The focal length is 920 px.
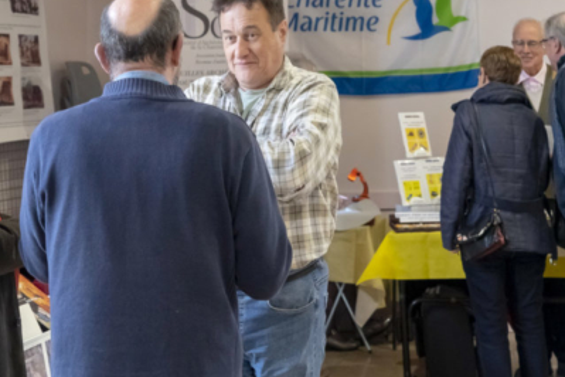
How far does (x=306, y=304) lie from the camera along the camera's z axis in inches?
83.4

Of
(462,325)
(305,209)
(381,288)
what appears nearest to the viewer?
(305,209)

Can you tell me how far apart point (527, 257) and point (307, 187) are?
1955 mm

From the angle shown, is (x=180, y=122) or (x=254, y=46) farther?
(x=254, y=46)

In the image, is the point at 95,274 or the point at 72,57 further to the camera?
the point at 72,57

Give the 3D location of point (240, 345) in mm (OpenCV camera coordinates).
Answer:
(-71, 263, 1538)

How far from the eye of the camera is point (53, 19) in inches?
226

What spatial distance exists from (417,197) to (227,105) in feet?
7.56

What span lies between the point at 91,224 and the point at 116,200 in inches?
2.2

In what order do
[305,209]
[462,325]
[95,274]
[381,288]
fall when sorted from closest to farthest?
[95,274] → [305,209] → [462,325] → [381,288]

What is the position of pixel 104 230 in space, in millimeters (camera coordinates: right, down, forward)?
(-277, 65, 1411)

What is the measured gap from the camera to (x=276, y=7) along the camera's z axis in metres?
2.14

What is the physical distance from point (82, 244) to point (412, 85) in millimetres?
4647

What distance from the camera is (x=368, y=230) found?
16.3ft

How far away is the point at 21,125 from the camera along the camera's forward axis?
200 inches

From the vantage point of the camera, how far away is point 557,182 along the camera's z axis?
372 cm

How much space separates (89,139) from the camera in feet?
4.69

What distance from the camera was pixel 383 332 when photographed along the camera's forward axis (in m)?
5.52

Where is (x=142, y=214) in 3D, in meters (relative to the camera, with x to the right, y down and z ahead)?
(-0.22, 0.04, 1.41)

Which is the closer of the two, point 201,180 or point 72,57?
point 201,180

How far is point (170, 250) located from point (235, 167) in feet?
0.55

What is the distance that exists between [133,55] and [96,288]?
379 mm

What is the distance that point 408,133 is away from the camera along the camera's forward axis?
15.0ft
